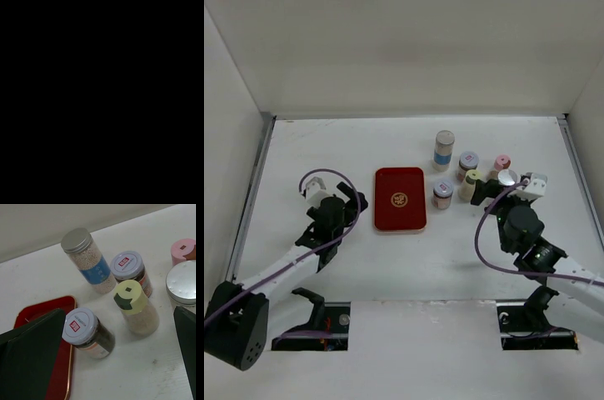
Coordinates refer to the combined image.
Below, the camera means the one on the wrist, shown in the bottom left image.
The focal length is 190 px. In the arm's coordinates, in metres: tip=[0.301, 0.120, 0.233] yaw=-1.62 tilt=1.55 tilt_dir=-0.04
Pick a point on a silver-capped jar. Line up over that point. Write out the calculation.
Silver-capped jar: at (192, 288)
Spot straight below the gripper: (167, 377)
Error right in the picture ≈ 0.062 m
Error up in the picture ≈ 0.058 m
Picture right, in the arm's axes = (cos(yaw), sin(yaw)) = (cos(-1.62), sin(-1.62)) = (-0.049, -0.999)
Picture up, in the arm's axes = (-sin(yaw), cos(yaw)) = (0.999, -0.049)
Move = error right × picture right + error up × picture up = 0.062 × (-0.049, -0.999) + 0.058 × (0.999, -0.049) = (0.055, -0.065) m
Goal = tip + move = (0.301, 0.120) + (0.055, -0.065) = (0.356, 0.055) m
Distance to move = √(0.055² + (-0.065)²) = 0.085 m
Lined up already (within 0.02 m)? 0.085 ≥ 0.02, so no
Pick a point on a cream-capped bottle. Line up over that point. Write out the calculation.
Cream-capped bottle: at (134, 305)
Spot straight below the gripper: (167, 377)
Error right in the picture ≈ -0.021 m
Error up in the picture ≈ 0.079 m
Picture right, in the arm's axes = (cos(yaw), sin(yaw)) = (cos(-1.62), sin(-1.62)) = (-0.049, -0.999)
Picture up, in the arm's axes = (-sin(yaw), cos(yaw)) = (0.999, -0.049)
Move = error right × picture right + error up × picture up = -0.021 × (-0.049, -0.999) + 0.079 × (0.999, -0.049) = (0.080, 0.017) m
Goal = tip + move = (0.301, 0.120) + (0.080, 0.017) = (0.381, 0.137) m
Distance to move = √(0.080² + 0.017²) = 0.082 m
Lined up already (within 0.02 m)? 0.082 ≥ 0.02, so no
